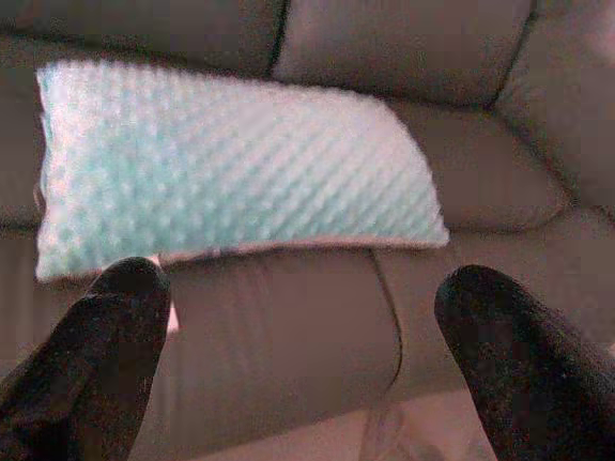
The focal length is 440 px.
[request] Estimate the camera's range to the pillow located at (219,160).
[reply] About 390 millimetres.
